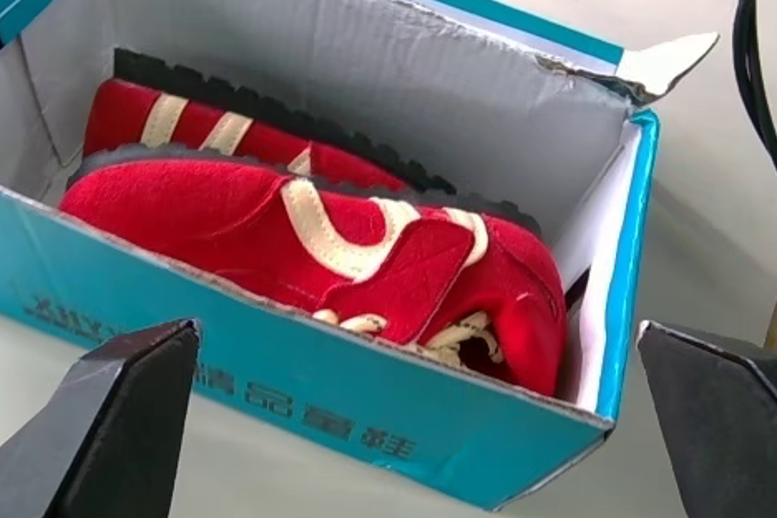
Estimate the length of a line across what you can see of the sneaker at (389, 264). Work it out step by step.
Actual span ≈ 13.9 cm
Endpoints: (85, 169), (565, 320)
Span in the image = √((565 − 85)² + (320 − 169)²) = 503 px
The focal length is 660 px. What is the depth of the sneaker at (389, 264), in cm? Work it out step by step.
Distance from the camera = focal length × actual span ÷ span in the image = 660 × 13.9 ÷ 503 = 18.2 cm
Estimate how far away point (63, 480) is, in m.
0.062
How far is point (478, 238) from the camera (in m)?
0.181
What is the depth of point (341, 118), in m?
0.241
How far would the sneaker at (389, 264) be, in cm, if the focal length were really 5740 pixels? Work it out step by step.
Distance from the camera = focal length × actual span ÷ span in the image = 5740 × 13.9 ÷ 503 = 158.6 cm
